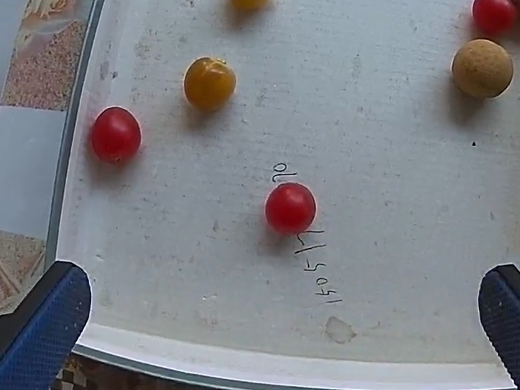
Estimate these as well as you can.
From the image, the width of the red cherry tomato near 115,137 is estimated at 2.3 cm.
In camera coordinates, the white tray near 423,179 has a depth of 19.5 cm.
